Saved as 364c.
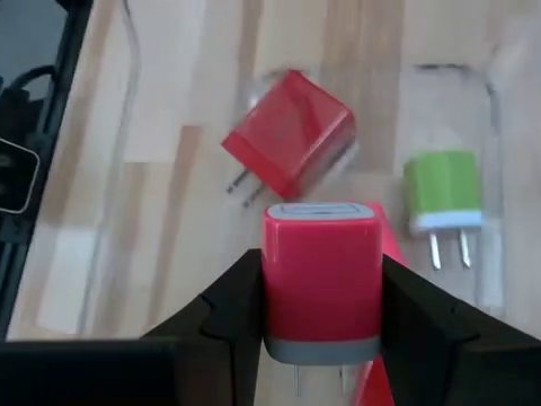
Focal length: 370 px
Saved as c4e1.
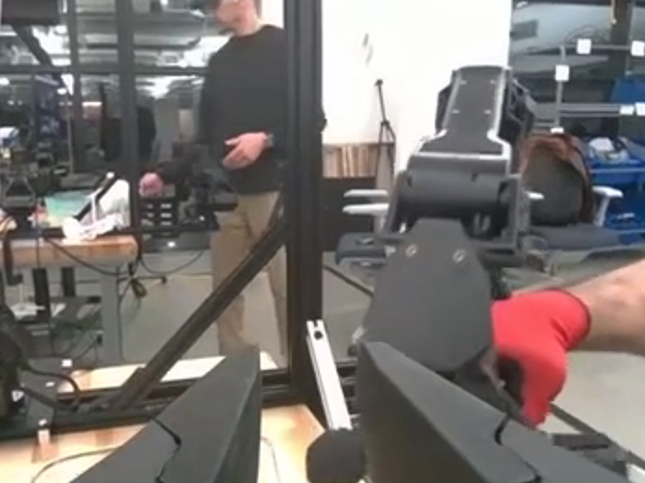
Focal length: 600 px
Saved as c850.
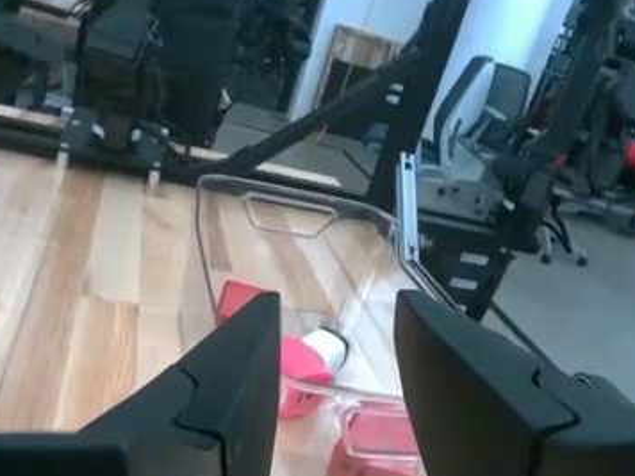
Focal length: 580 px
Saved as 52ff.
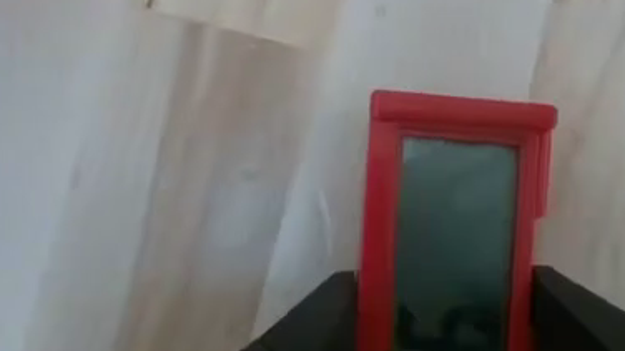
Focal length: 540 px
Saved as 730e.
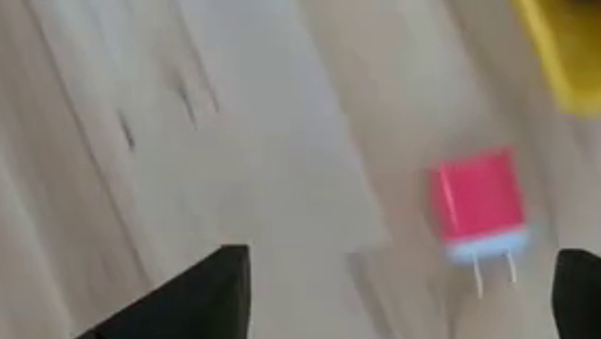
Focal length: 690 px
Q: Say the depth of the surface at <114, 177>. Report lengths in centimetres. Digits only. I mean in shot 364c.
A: 24.4
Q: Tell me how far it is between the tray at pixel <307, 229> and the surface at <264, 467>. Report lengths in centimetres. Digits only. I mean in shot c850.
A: 64.8
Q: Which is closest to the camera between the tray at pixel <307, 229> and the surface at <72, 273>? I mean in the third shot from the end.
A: surface at <72, 273>
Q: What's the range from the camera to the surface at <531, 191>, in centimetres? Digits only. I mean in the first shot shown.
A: 17.4
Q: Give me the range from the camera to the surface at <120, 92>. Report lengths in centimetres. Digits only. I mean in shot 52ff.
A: 11.0
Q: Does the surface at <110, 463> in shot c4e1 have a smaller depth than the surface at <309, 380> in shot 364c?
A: Yes
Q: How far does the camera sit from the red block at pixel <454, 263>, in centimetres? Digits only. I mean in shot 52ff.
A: 9.3
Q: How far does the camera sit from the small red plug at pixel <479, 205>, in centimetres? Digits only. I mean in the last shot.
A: 24.1
